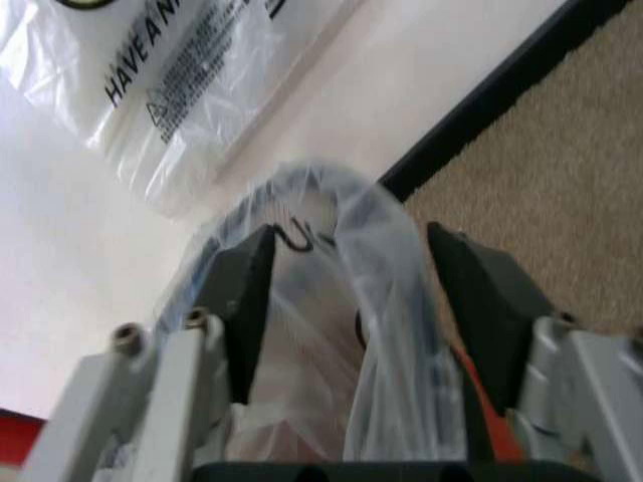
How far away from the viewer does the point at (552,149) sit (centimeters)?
36.6 cm
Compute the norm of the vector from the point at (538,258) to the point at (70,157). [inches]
21.4 in
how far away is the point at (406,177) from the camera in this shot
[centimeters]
45.6 cm
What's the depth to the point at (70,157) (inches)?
15.4 in
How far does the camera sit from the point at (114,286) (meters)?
0.520 m
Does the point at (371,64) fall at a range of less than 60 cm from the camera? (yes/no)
yes
